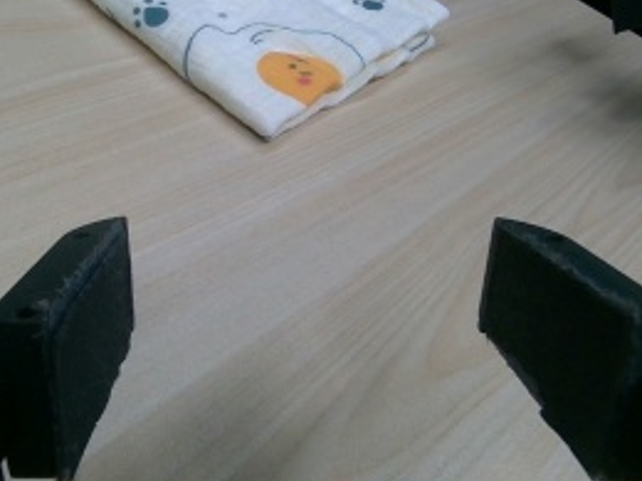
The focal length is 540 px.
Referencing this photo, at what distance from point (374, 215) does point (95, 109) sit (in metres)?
0.106

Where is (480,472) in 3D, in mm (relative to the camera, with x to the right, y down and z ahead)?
(41, 60, 146)

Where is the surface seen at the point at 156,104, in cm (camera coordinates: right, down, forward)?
(-6.1, -5.1, 19.2)

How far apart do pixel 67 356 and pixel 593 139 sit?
278 millimetres

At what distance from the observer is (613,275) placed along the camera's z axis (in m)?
0.080

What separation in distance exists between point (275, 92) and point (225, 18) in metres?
0.048

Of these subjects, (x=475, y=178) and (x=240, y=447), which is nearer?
(x=240, y=447)

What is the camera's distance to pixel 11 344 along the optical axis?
2.39 inches

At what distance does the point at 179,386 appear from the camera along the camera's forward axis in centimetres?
13.2

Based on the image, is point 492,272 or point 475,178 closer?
point 492,272

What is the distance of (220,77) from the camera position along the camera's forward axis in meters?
0.200

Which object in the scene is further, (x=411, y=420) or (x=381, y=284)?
(x=381, y=284)

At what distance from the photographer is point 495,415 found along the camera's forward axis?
15.8cm

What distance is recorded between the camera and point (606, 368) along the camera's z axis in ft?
0.243

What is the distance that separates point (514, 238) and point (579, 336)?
0.065 feet

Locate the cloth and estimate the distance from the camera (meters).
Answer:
(245,18), 0.228 meters

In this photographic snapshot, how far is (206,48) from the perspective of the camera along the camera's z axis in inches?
8.08

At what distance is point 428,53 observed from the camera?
28.5 centimetres
